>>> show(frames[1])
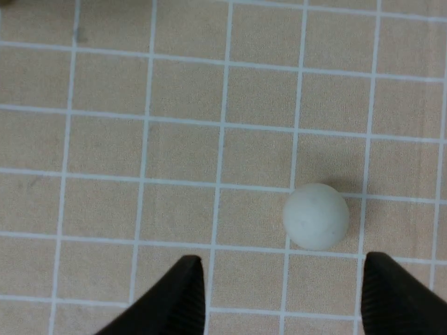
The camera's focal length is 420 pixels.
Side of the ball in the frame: right.
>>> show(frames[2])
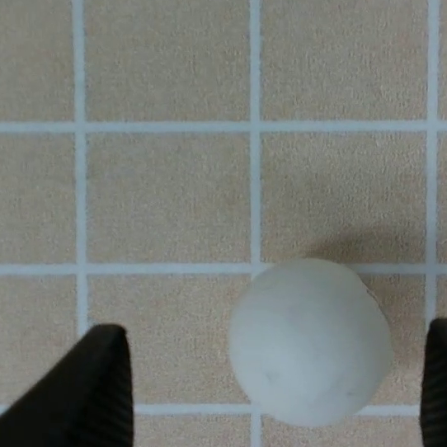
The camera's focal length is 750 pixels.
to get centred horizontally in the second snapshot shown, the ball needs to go left.
